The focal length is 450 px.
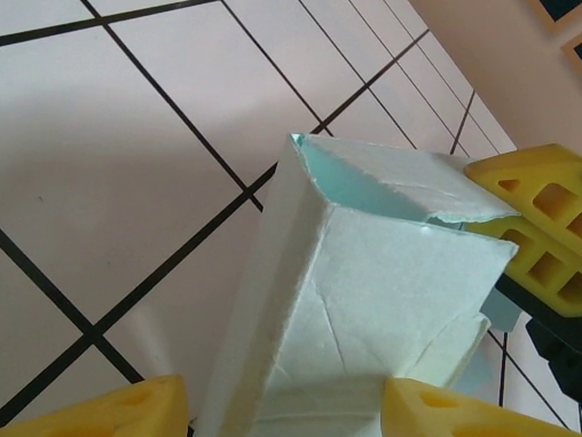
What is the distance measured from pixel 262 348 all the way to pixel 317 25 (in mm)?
331

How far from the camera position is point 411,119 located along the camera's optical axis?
403mm

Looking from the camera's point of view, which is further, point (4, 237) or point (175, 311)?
point (175, 311)

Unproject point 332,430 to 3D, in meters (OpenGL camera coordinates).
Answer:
(0.009, -0.045, -0.094)

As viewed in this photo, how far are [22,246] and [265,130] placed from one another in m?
0.14

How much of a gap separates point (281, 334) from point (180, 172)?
5.05 inches

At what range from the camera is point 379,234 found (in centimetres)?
7.6

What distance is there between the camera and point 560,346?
189mm

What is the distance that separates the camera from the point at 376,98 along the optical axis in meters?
0.37

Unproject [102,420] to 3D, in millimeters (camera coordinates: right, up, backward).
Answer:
(-30, -32, -70)

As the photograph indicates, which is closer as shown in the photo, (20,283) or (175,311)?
(20,283)

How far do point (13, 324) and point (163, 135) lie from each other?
0.10 meters

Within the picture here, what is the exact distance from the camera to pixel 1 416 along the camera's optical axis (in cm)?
11.0

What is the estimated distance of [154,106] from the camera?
19.8 centimetres

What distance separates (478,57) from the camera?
637mm

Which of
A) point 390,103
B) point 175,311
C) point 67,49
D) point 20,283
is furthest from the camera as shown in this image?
point 390,103

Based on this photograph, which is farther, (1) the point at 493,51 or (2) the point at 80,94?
(1) the point at 493,51

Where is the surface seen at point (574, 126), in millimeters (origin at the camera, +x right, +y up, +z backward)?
(387, 125, -630)

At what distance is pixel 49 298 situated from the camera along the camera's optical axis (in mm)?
131

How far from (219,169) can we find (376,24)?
1.067 feet

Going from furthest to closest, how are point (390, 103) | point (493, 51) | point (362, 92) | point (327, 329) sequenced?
1. point (493, 51)
2. point (390, 103)
3. point (362, 92)
4. point (327, 329)

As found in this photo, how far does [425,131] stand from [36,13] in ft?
1.05

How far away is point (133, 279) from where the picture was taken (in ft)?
0.50
